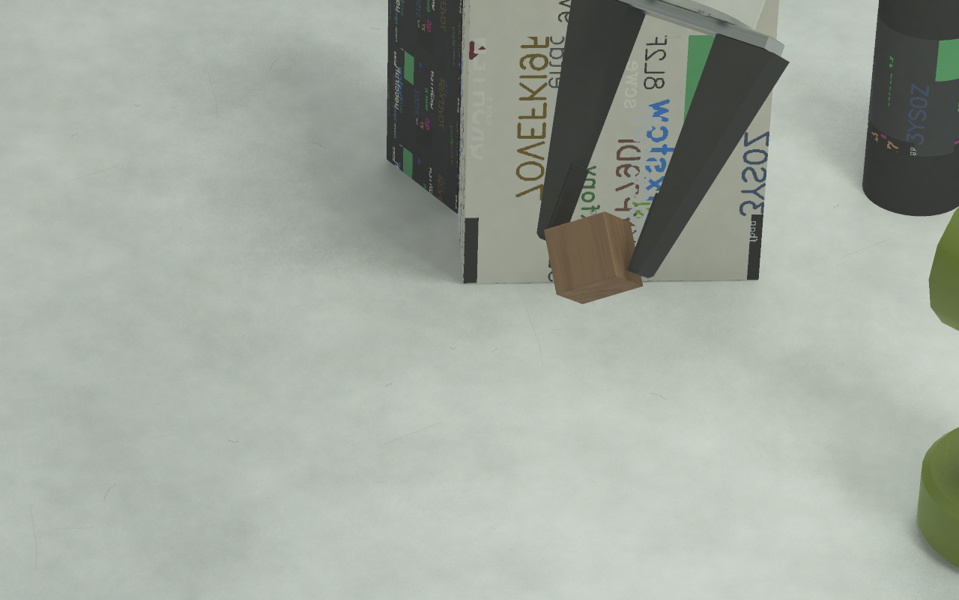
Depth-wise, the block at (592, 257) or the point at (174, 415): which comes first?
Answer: The block at (592, 257).
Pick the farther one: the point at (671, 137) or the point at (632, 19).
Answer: The point at (671, 137).
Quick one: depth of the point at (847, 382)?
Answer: Approximately 2.03 m.
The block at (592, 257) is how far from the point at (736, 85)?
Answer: Approximately 0.09 m.
